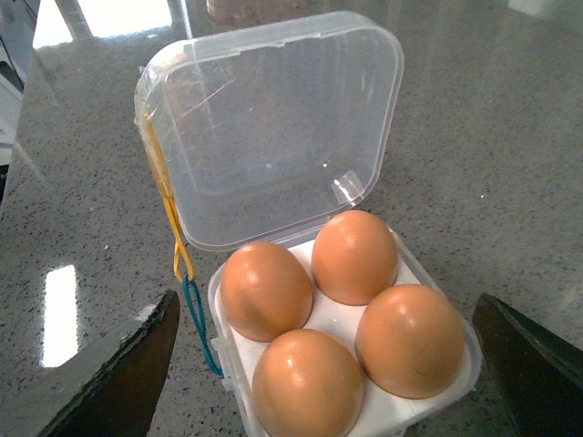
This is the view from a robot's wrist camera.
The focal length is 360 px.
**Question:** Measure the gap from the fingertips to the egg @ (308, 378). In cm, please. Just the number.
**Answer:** 3.7

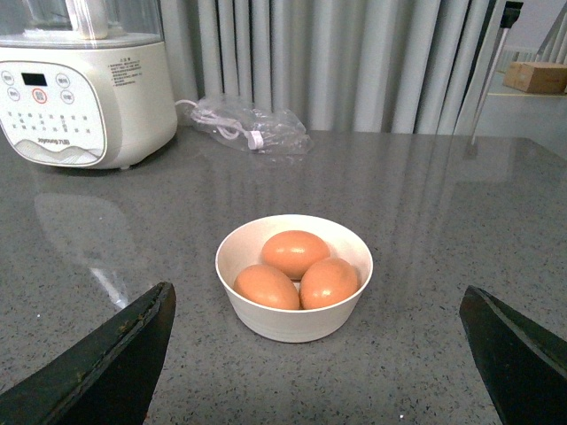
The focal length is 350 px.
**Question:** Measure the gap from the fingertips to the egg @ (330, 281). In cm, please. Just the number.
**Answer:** 15.0

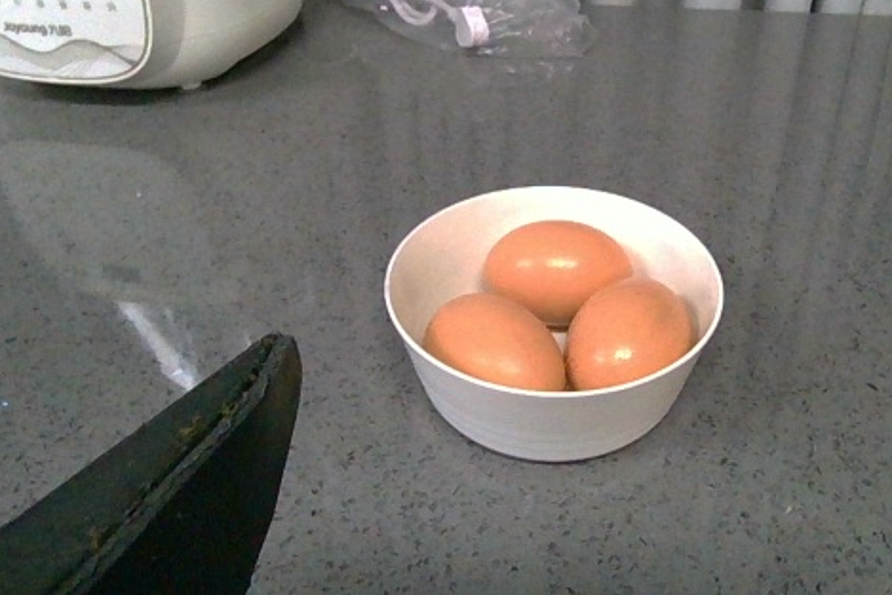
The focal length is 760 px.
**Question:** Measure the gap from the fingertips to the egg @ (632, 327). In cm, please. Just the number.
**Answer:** 15.1

